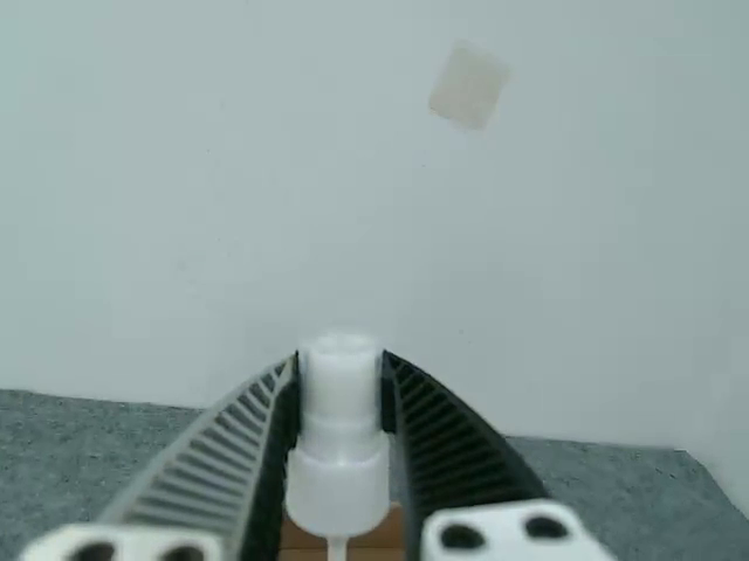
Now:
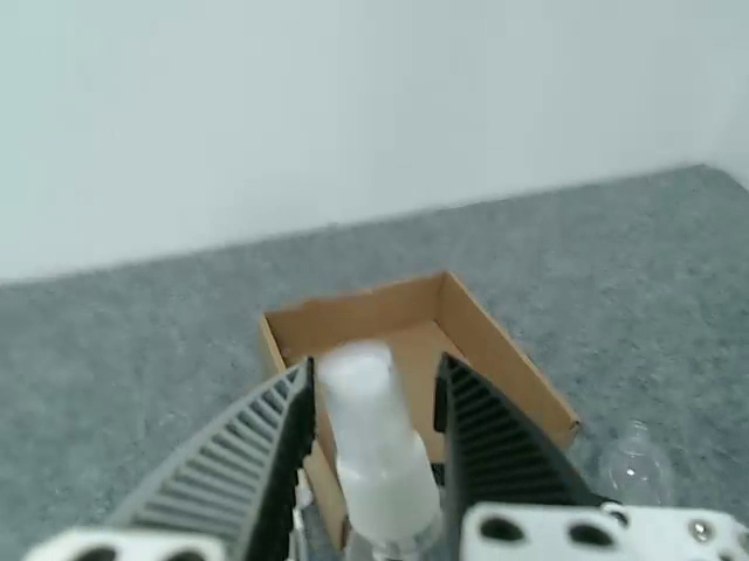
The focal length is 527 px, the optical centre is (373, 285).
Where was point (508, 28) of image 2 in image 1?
[536, 298]
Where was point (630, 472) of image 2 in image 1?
out of view
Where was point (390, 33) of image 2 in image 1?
[440, 277]
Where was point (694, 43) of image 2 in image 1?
[691, 348]
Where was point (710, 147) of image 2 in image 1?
[694, 436]
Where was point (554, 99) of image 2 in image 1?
[563, 361]
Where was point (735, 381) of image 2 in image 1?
out of view
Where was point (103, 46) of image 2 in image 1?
[213, 231]
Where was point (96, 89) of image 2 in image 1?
[192, 259]
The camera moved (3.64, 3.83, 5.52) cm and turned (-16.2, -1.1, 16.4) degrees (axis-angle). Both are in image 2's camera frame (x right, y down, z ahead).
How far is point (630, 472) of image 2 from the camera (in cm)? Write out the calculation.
Match in image 1: out of view, so can't triangulate
Estimated depth ≈ 31.0 cm
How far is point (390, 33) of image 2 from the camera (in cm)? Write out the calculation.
Match in image 1: (440, 277)
Lens distortion: small
With the camera's turn undone = (440, 277) rotated by (16.2, 1.1, -16.4) degrees = (427, 103)
Shift in y = 103 − 33 = 70 px
Pixels from centre = 103 − 285 = -182 px
Depth = (focal length × move down − pixels from centre × move ahead) ÷ shift = (527 × 3.83 − (-182) × 5.52) ÷ 70 = (2018.41 − (-1004.64)) ÷ 70 = 3023.05 ÷ 70 = 43.2 cm
